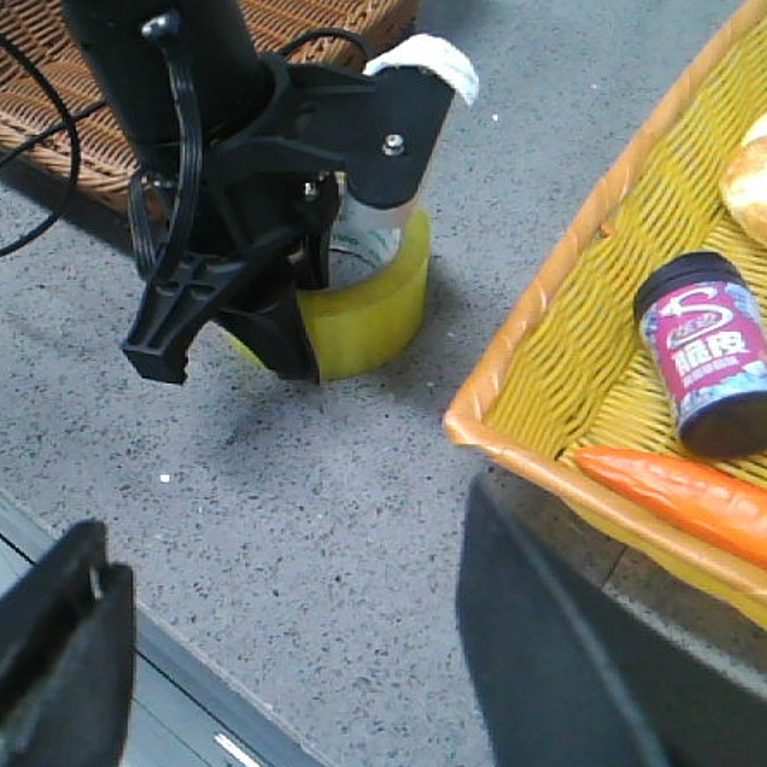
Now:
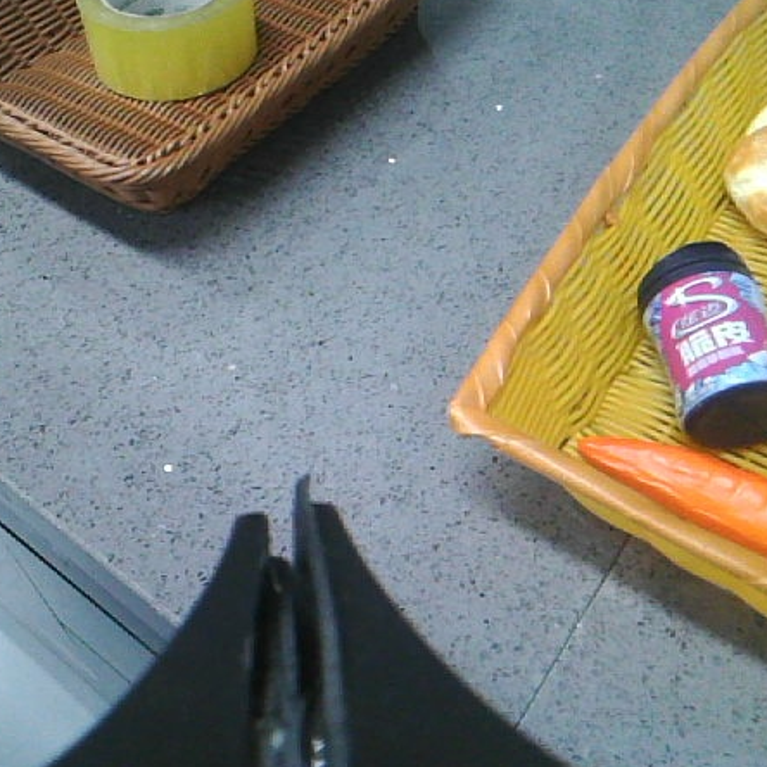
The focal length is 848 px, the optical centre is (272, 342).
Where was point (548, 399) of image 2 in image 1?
[544, 409]
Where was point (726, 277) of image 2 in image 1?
[721, 287]
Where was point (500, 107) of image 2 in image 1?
[496, 118]
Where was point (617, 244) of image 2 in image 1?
[613, 254]
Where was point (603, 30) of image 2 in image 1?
[599, 40]
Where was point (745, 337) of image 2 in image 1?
[740, 347]
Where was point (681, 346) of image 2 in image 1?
[676, 356]
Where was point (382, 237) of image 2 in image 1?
hidden
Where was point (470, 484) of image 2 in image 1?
[467, 494]
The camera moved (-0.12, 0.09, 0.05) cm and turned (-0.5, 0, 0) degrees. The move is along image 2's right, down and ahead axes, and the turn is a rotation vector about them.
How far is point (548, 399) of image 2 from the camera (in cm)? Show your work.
In image 1: (544, 409)
Lens distortion: small
With the camera's turn undone = (544, 409) rotated by (0.5, 0, 0) degrees = (544, 402)
Disparity in x = 544 - 548 = -4 px, too small to triangulate
Depth by eye ~ 35.3 cm
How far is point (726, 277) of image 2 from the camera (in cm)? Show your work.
In image 1: (721, 287)
Lens distortion: small
With the camera's turn undone = (721, 287) rotated by (0.5, 0, 0) degrees = (721, 280)
Disparity in x = 721 - 726 = -5 px, too small to triangulate
Depth by eye ~ 36.1 cm
